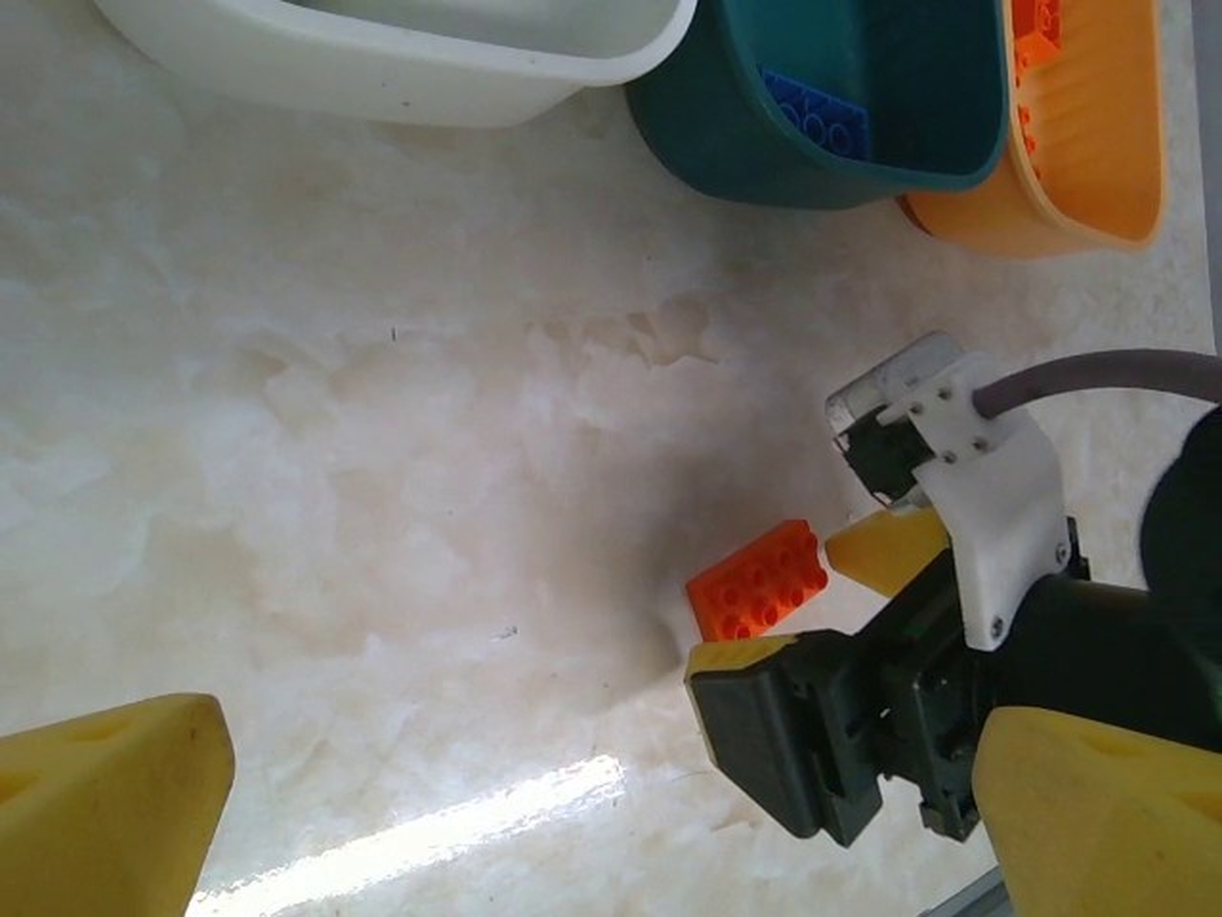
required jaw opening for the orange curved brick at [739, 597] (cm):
3
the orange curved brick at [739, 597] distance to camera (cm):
28
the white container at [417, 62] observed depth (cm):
16
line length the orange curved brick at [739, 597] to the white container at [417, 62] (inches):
8
